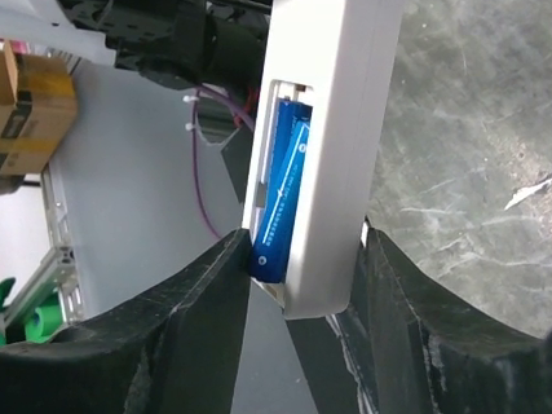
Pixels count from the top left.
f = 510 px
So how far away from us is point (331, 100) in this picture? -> 12.7 cm.
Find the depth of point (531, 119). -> 30.8 cm.
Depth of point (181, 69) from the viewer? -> 42.5 cm.
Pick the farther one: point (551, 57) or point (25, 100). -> Point (25, 100).
